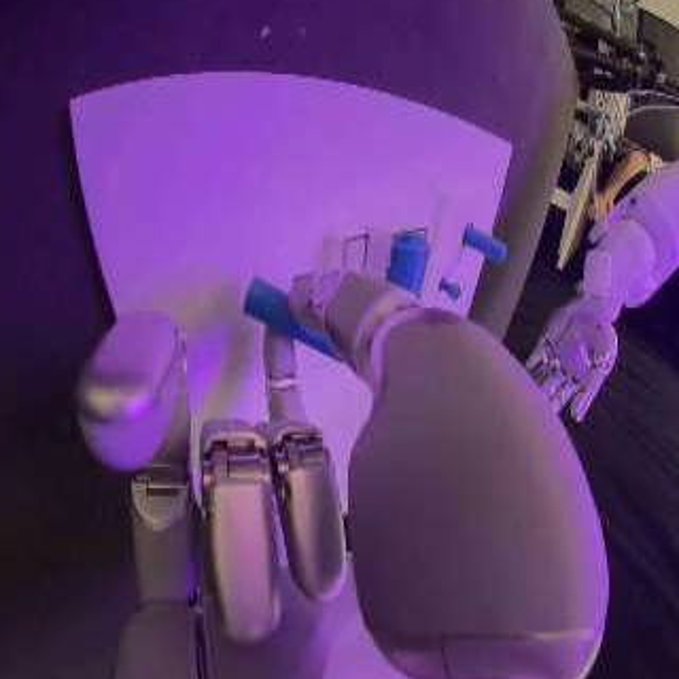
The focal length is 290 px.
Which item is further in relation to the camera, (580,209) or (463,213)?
(580,209)

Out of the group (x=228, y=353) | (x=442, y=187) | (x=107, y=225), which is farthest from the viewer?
(x=442, y=187)

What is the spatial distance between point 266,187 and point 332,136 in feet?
0.140

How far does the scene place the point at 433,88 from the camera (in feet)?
0.561

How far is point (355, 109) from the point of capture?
140 millimetres

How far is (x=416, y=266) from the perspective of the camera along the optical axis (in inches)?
7.12

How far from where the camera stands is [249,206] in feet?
0.407

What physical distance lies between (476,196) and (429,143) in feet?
0.358

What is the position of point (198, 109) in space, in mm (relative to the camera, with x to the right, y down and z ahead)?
(-54, -73, 93)

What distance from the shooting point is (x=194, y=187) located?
10.4 centimetres

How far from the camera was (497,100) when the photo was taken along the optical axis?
0.231 m

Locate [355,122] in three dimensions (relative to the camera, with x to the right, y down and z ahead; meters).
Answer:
(0.008, -0.097, 0.144)

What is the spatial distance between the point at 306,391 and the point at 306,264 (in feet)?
0.252

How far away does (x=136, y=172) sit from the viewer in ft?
0.282

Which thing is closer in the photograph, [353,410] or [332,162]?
[332,162]

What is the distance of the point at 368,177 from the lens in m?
0.165

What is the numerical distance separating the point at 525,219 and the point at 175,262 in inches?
21.37

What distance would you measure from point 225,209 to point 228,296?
0.033 metres

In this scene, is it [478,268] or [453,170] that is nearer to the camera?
[453,170]

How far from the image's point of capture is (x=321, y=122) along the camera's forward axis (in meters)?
0.131

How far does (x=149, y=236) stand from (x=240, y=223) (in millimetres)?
41

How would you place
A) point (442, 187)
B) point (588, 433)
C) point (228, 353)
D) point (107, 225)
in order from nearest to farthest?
1. point (107, 225)
2. point (228, 353)
3. point (442, 187)
4. point (588, 433)

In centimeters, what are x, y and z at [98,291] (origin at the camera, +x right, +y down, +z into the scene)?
(-9.5, -1.9, 9.0)
